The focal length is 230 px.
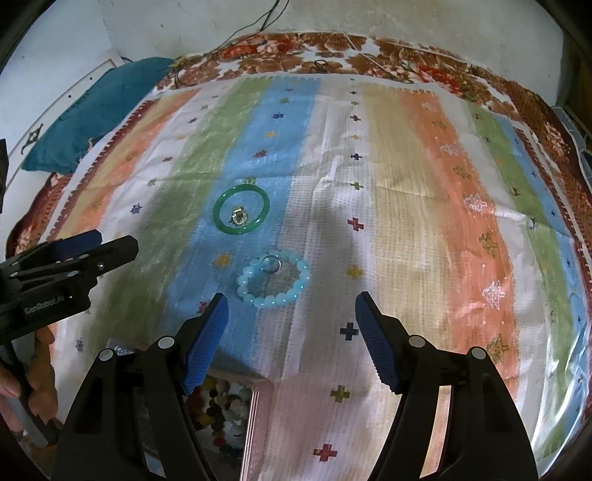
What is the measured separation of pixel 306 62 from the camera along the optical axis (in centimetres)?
52.1

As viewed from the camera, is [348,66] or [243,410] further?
[348,66]

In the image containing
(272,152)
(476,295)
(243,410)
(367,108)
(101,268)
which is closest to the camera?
(101,268)

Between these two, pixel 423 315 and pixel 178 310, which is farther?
pixel 178 310

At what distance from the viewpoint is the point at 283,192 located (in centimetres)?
28.0

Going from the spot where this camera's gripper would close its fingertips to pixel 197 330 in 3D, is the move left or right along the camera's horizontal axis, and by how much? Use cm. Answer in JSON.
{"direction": "left", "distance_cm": 4.2}

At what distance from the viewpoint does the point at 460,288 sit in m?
0.20

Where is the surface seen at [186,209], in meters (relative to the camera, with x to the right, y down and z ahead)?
(-0.151, -0.044, 0.289)

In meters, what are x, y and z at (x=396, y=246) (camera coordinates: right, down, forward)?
(0.110, 0.006, 0.230)

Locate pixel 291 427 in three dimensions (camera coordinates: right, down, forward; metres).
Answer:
(-0.003, 0.161, 0.148)

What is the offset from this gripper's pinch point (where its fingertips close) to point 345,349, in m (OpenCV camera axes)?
(0.042, 0.058, 0.050)

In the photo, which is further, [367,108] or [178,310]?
[367,108]

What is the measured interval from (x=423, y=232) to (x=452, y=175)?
14.1 cm

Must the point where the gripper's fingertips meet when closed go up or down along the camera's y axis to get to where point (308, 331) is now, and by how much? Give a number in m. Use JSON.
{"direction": "down", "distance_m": 0.045}

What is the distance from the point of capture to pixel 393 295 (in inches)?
8.13

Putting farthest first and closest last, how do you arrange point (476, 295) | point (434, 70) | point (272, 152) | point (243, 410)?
1. point (434, 70)
2. point (272, 152)
3. point (476, 295)
4. point (243, 410)

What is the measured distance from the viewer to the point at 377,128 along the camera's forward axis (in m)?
0.34

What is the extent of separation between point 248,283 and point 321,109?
1.126 ft

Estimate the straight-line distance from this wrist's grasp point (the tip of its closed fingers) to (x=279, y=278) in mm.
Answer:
94

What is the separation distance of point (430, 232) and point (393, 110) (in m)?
0.29

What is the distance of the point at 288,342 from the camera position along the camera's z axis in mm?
194

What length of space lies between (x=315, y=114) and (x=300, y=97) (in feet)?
0.28

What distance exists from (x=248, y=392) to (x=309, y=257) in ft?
0.48

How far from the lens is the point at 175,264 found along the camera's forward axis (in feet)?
0.81

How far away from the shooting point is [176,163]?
343 millimetres

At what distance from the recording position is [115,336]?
193 mm

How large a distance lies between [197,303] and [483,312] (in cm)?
31.9
